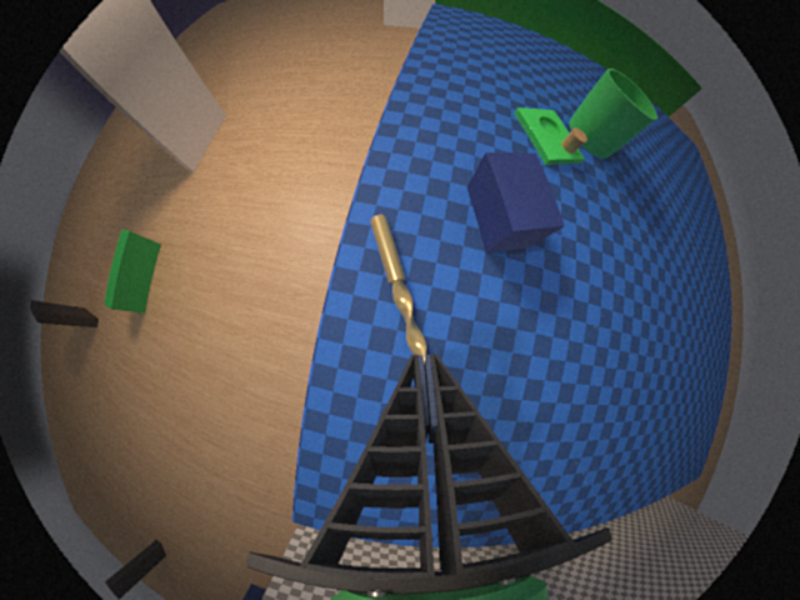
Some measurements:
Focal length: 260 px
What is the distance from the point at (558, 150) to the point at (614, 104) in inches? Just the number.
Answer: 3.5
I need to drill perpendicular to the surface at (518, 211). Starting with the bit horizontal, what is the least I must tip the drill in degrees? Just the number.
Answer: 90
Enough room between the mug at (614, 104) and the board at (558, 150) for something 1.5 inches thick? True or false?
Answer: false
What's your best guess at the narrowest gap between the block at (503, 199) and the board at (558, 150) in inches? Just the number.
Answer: 2.2
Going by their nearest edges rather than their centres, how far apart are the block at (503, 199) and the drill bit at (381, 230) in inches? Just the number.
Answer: 2.7
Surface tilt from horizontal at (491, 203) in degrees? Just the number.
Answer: 90
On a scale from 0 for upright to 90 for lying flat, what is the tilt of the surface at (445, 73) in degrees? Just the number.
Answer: 90
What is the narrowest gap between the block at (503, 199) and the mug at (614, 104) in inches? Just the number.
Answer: 5.5
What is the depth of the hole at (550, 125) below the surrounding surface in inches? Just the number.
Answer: 0.3
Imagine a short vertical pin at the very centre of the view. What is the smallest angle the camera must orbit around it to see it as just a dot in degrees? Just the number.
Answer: 7
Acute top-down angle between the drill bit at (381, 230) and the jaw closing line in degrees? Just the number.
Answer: 74
